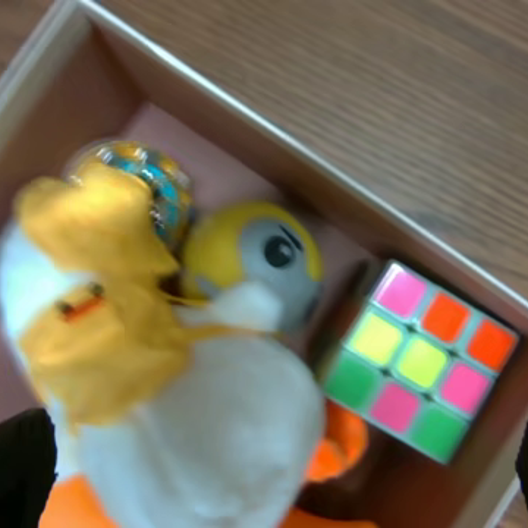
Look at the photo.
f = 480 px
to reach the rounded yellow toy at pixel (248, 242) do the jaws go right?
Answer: nope
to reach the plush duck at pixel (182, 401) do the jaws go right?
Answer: nope
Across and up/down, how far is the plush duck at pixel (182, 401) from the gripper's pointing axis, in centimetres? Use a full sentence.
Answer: The sideways and vertical offset from the gripper's axis to the plush duck at pixel (182, 401) is 2.9 cm left and 2.1 cm down.
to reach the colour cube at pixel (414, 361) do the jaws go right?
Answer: yep
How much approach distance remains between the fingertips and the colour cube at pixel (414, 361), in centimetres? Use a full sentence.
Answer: The gripper's remaining advance to be level with the colour cube at pixel (414, 361) is 7.0 cm.
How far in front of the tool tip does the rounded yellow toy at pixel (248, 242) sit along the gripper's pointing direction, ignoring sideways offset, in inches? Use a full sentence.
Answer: In the pointing direction, the distance still to close between the jaws and the rounded yellow toy at pixel (248, 242) is 3.6 in.
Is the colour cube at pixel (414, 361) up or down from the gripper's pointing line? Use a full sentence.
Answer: In gripper coordinates, pointing straight at the colour cube at pixel (414, 361) requires the gripper to move down.
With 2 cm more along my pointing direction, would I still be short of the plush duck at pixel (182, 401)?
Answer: yep
